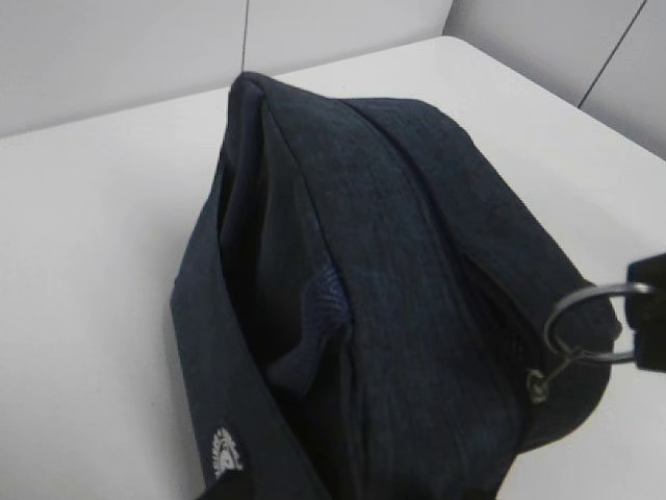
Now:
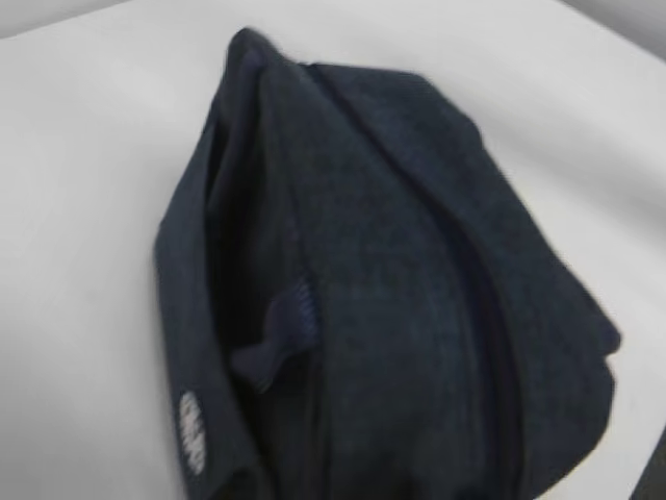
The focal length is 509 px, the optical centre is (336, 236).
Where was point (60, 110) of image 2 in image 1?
[49, 206]
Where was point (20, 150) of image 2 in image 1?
[0, 245]
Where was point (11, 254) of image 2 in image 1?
out of view
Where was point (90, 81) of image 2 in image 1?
[83, 178]
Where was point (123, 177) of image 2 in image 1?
[106, 276]
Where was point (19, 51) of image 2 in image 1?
[14, 146]
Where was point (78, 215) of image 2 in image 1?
[52, 315]
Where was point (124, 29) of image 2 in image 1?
[124, 130]
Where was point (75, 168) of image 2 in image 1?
[56, 265]
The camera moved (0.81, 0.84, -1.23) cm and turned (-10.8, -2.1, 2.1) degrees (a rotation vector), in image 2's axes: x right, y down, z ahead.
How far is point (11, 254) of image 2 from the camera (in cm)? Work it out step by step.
Match in image 1: out of view, so can't triangulate
Depth by eye ≈ 33.8 cm
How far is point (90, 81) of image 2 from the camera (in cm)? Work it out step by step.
Match in image 1: (83, 178)
Lens distortion: small
With the camera's turn undone = (83, 178) rotated by (10.8, 2.1, -2.1) degrees = (93, 89)
Shift in y = 89 - 81 = 8 px, too small to triangulate
Depth by eye ≈ 40.8 cm
